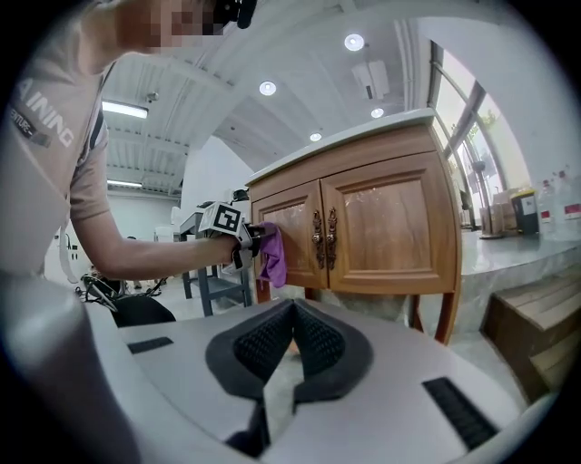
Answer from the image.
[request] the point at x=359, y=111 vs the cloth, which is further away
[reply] the point at x=359, y=111
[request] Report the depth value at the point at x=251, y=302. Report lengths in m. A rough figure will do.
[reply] ~1.1 meters
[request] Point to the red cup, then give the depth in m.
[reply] not in view
